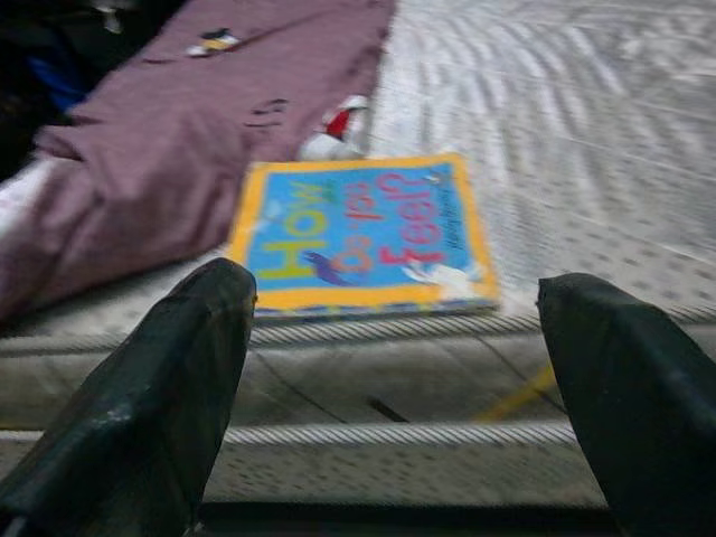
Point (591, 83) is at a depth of 52 cm.
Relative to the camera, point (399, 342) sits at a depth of 29 cm.
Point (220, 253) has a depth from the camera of 37 cm.
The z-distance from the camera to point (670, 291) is 29 cm.
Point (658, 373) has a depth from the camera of 6 cm.
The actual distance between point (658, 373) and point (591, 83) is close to 55 cm.
